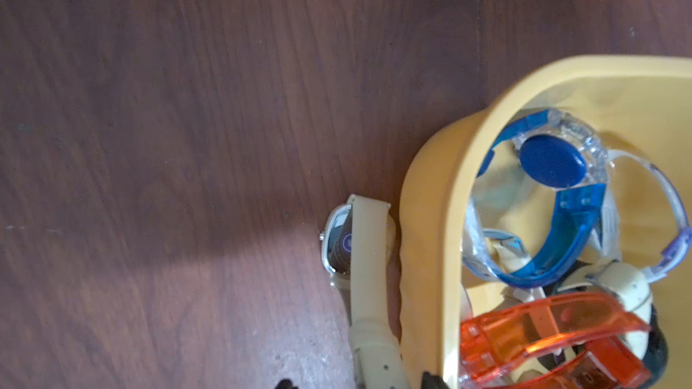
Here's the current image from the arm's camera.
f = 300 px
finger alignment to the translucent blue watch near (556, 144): 0.083 metres to the right / 0.054 metres up.
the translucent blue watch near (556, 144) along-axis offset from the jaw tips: 0.066 metres.
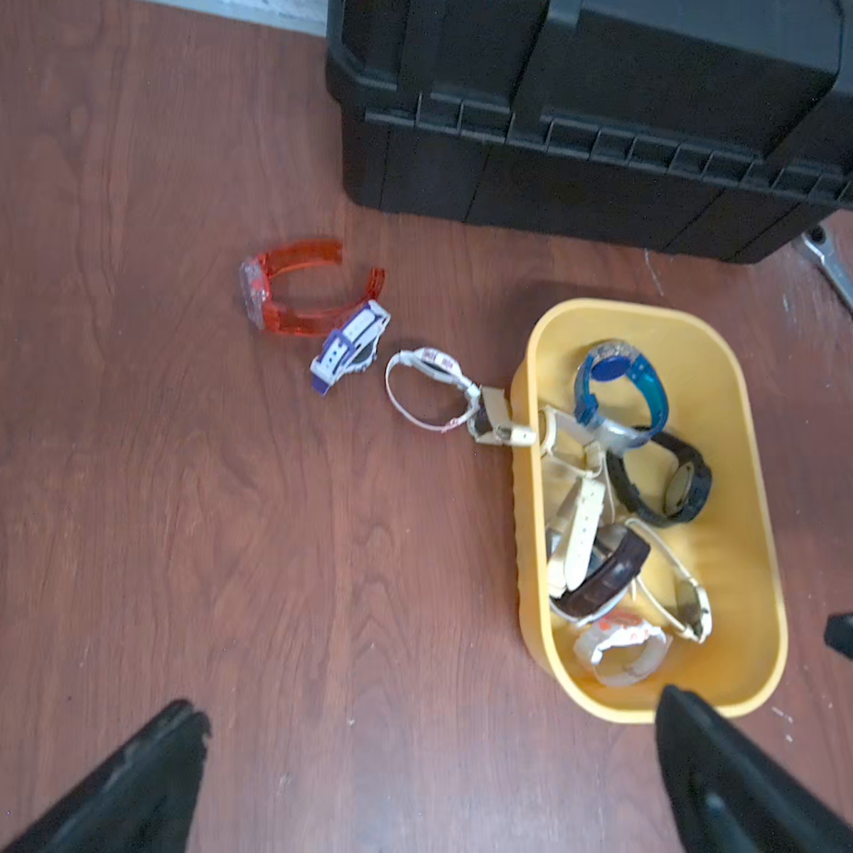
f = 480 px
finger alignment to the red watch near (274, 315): 0.111 metres to the left / 0.010 metres up.
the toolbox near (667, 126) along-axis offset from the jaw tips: 0.300 metres.
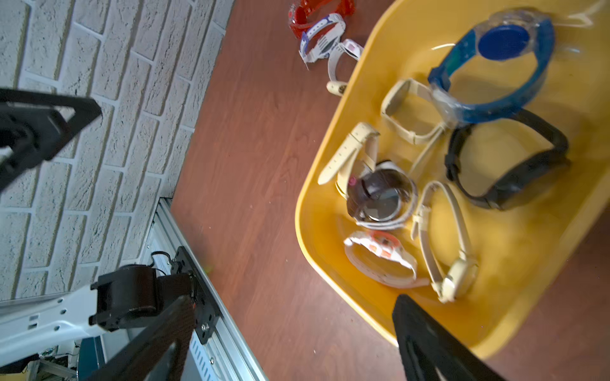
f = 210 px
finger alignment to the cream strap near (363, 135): 0.055 metres to the right / 0.044 metres up.
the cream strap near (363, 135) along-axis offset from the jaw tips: 0.117 metres.
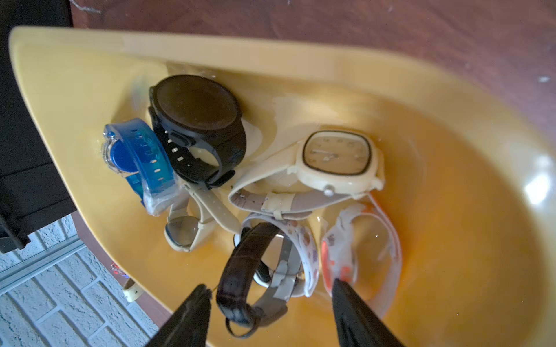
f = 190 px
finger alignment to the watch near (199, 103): 0.043 metres to the left / 0.073 metres up.
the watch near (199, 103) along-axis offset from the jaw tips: 0.055 metres.
